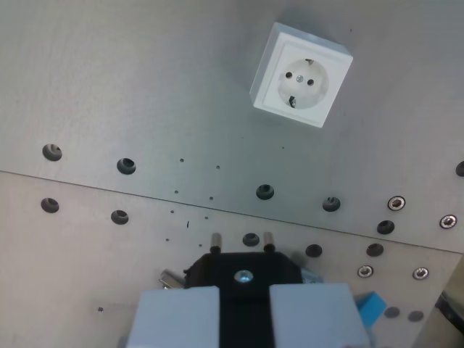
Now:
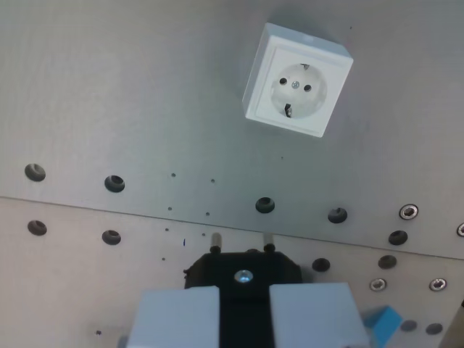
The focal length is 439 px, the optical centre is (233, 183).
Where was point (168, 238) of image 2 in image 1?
[173, 220]
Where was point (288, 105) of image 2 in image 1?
[292, 97]
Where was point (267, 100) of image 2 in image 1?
[274, 91]
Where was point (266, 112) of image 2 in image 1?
[273, 101]
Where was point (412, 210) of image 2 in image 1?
[399, 202]
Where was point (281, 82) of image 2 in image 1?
[287, 75]
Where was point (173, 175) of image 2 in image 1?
[181, 160]
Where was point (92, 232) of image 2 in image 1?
[102, 211]
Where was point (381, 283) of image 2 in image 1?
[368, 270]
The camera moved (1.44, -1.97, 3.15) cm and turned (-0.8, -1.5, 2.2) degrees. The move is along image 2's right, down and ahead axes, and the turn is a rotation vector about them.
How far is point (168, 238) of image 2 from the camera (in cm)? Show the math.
In image 1: (173, 220)
Lens distortion: small
Corrected for the turn = (173, 220) rotated by (0.8, 1.5, -2.2) degrees = (186, 216)
Disparity in y = 216 - 238 = -22 px
Pixels from centre = 216 - 183 = 33 px
Depth = (focal length · move down - pixels from centre · move ahead) / disparity = (439 · (-1.97) - 33 · 3.15) / (-22) = (-864.83 - 103.95) / (-22) = -968.78 / (-22) = 44.0 cm
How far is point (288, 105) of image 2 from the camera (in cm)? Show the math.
In image 1: (292, 97)
Lens distortion: small
Corrected for the turn = (292, 97) rotated by (0.8, 1.5, -2.2) degrees = (300, 88)
Disparity in y = 88 - 105 = -17 px
Pixels from centre = 88 - 183 = -95 px
Depth = (focal length · move down - pixels from centre · move ahead) / disparity = (439 · (-1.97) - (-95) · 3.15) / (-17) = (-864.83 - (-299.25)) / (-17) = -565.58 / (-17) = 33.3 cm
